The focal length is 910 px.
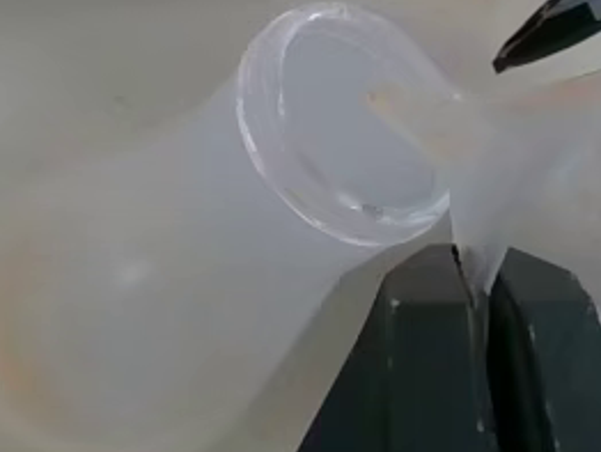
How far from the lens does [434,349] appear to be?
7.1 cm

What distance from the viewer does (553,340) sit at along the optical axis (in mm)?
71

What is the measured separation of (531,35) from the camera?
271 mm

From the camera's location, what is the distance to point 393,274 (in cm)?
8.6

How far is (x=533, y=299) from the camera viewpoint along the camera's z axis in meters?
0.076

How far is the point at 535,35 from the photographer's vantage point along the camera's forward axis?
0.891ft

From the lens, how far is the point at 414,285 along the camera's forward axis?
82 millimetres
